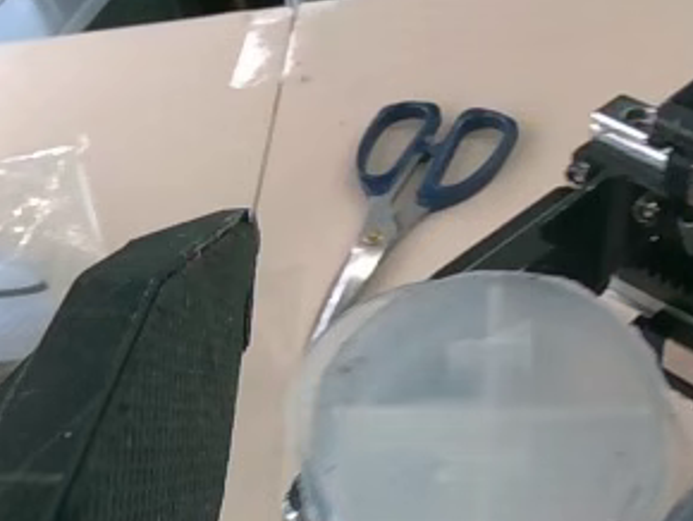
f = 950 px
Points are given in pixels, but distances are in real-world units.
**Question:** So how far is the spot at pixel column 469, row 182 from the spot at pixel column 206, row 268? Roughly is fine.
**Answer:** I get 357 millimetres.

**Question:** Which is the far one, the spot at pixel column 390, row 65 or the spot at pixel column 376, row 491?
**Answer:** The spot at pixel column 390, row 65 is deeper.

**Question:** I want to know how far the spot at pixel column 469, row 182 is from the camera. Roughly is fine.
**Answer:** That's 441 millimetres.

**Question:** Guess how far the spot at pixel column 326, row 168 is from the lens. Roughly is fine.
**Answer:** The spot at pixel column 326, row 168 sits about 482 millimetres away.

